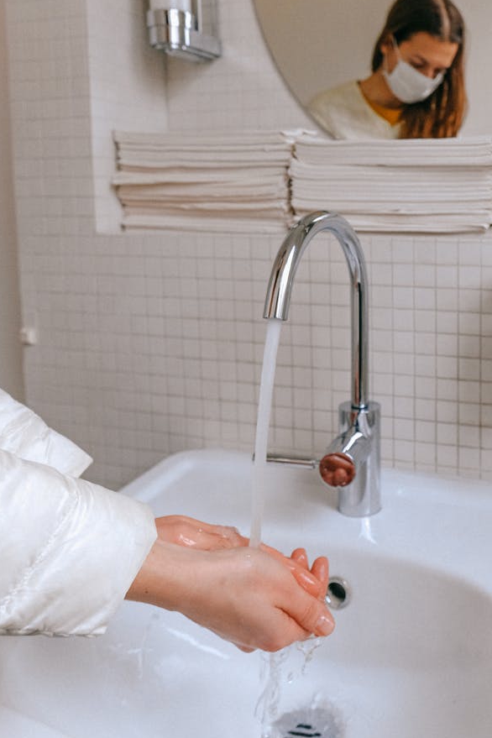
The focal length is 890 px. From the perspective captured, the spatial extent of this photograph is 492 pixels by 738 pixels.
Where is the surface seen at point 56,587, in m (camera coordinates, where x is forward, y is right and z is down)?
(0.63, -0.13, 0.15)

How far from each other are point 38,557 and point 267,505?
58cm

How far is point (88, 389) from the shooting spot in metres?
1.39

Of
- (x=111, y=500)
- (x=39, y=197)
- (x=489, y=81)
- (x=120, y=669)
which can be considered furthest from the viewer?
(x=39, y=197)

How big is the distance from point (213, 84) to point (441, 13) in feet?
1.19

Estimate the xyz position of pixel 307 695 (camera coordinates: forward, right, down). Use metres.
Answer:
(1.01, 0.07, 0.37)

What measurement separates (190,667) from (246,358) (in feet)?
1.46

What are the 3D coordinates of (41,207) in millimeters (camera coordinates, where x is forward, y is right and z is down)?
(1360, -311, -245)

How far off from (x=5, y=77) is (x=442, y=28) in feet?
2.41

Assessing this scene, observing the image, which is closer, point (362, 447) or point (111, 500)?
point (111, 500)

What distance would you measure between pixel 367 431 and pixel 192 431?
348mm

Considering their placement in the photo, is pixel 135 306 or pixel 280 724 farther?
pixel 135 306

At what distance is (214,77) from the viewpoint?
135cm

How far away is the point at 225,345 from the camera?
1.28 meters

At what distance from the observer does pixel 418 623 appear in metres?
1.00

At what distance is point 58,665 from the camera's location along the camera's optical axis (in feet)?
2.92

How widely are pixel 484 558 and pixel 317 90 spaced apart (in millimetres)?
684

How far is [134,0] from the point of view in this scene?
1333 mm

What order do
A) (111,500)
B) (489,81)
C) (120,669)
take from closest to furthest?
(111,500) < (120,669) < (489,81)

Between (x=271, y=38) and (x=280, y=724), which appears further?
(x=271, y=38)

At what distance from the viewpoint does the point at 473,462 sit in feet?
3.79

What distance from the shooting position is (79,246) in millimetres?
1348

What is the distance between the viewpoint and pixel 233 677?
1.01 meters
